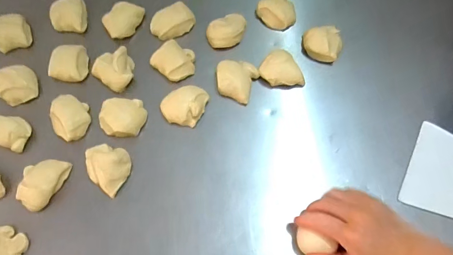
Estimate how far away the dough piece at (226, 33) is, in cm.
59.0
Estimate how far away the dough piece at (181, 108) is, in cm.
53.5
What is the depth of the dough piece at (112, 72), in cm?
56.0
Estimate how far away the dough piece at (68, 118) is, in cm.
52.9
